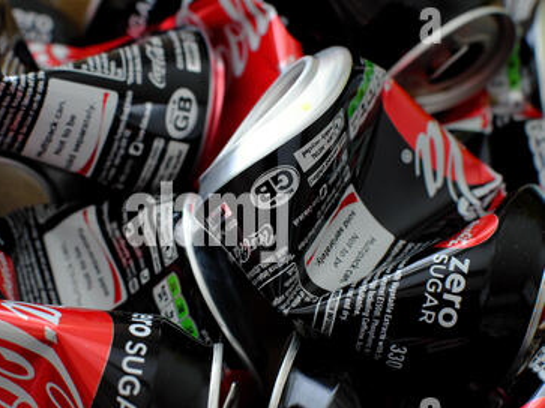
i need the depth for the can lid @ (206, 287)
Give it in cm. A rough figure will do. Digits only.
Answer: 28
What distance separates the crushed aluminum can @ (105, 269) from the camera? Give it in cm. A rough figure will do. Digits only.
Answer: 31
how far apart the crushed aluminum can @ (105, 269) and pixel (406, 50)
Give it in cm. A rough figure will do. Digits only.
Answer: 12
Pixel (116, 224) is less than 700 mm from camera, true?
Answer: Yes.
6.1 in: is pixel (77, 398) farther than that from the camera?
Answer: Yes.
